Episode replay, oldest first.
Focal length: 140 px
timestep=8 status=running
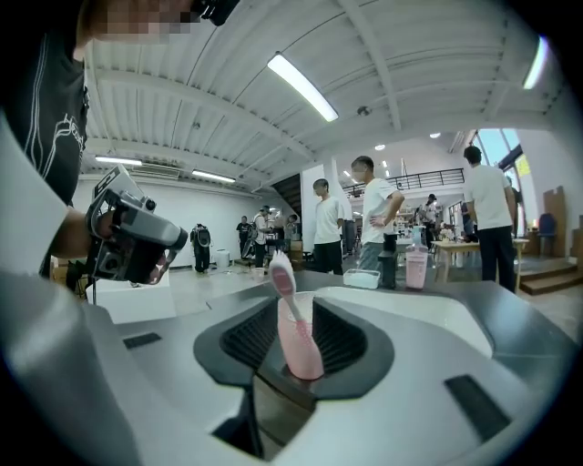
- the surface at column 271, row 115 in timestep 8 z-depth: 1.75 m
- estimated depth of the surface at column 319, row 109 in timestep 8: 1.34 m
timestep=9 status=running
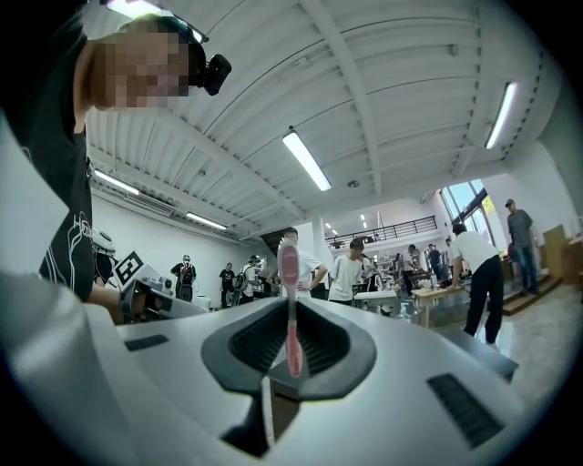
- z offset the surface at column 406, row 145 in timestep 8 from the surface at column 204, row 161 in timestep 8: 0.75 m
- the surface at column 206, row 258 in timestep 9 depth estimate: 3.87 m
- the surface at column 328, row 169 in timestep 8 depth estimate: 2.69 m
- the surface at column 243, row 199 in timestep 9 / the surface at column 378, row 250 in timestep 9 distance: 5.89 m
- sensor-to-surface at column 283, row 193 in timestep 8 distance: 4.31 m
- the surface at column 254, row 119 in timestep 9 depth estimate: 1.33 m
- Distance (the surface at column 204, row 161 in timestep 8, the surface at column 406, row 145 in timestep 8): 6.03 m
